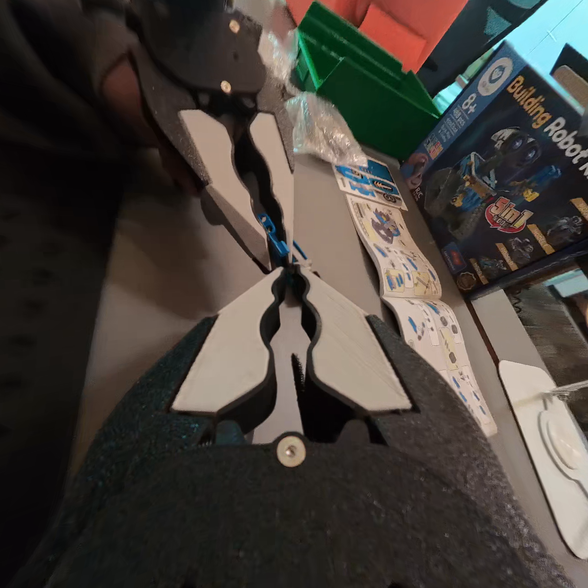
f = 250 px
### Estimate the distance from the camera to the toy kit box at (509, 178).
0.361 m

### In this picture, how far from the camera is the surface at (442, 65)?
0.907 m

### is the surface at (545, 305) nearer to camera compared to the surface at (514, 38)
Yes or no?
yes

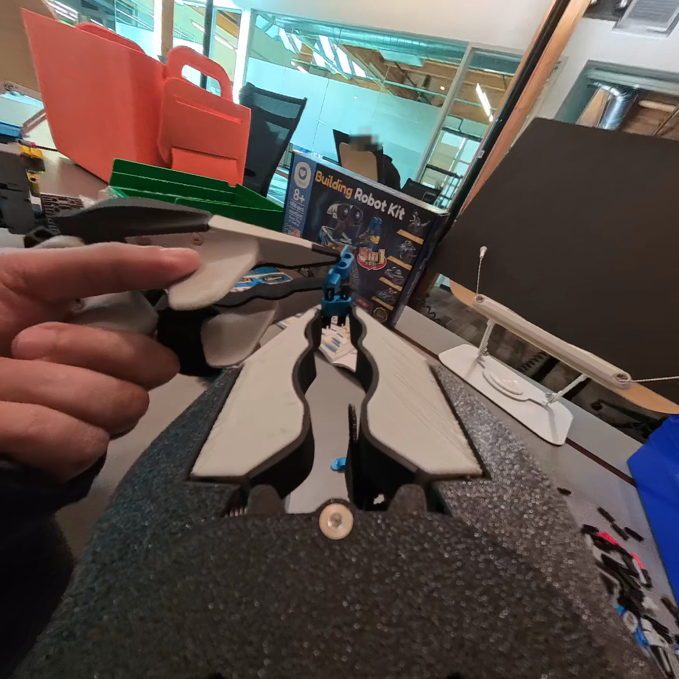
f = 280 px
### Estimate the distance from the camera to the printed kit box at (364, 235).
0.525 m

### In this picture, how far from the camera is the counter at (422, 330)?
0.621 m

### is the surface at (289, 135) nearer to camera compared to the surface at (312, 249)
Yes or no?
no

